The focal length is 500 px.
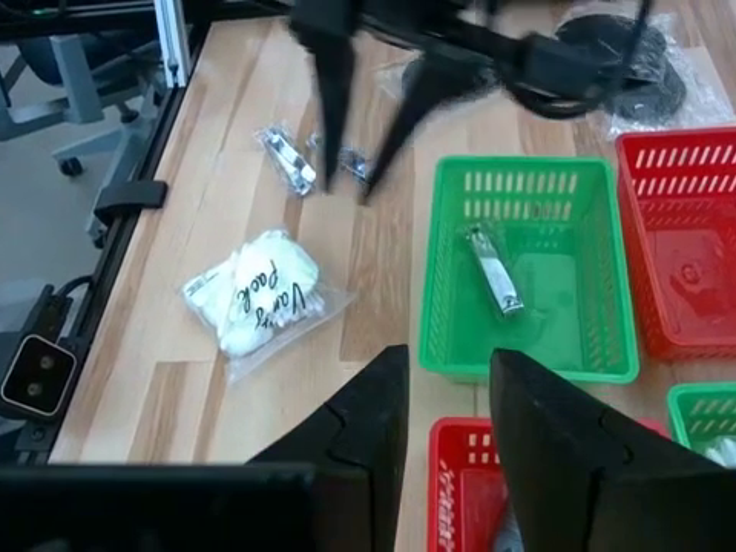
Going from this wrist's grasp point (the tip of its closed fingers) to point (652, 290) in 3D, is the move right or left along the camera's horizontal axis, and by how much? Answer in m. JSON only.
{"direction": "right", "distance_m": 0.139}

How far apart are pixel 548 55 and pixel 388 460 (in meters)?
0.19

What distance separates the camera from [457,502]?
0.892ft

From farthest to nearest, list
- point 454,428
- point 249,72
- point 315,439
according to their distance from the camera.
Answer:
point 249,72
point 454,428
point 315,439

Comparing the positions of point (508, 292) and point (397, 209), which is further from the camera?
point (397, 209)

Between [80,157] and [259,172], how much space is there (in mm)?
1652

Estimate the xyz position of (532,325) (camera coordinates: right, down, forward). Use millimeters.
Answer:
(109, 33, 322)

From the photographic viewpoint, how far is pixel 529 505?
0.260ft

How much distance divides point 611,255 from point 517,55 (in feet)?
0.45

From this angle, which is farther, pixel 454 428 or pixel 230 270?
pixel 230 270

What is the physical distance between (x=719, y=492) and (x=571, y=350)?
0.29 meters

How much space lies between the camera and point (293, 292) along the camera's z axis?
1.108ft

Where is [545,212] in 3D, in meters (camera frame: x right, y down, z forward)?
(0.129, -0.046, 0.353)

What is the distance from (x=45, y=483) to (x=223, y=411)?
31.1 cm

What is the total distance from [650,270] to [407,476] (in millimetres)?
183

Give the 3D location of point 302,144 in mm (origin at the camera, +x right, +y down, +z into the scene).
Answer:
(-57, -116, 446)

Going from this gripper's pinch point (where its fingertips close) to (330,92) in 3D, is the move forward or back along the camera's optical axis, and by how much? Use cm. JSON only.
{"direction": "forward", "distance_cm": 11.9}

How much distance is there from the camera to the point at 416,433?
11.88 inches

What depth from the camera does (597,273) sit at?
309 millimetres

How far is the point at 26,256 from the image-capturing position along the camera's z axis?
5.186ft

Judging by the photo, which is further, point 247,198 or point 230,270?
point 247,198

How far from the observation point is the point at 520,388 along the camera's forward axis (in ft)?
0.27

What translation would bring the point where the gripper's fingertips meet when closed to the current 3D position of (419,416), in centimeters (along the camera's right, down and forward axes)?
(1.4, 6.8, 19.9)

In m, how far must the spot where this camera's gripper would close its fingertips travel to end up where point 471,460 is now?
0.19

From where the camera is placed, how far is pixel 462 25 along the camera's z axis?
0.707 feet

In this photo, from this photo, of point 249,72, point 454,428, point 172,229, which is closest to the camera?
point 454,428

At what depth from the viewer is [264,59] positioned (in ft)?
1.70
